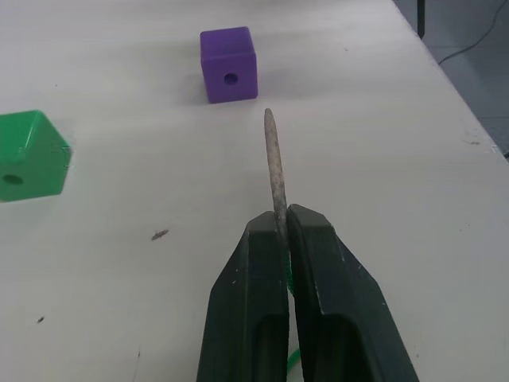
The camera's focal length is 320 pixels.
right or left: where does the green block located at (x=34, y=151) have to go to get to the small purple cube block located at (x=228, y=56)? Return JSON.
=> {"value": "right"}
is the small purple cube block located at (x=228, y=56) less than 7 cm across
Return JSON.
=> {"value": true}
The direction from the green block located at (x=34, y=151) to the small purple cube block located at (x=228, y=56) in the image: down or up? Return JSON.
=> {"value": "up"}
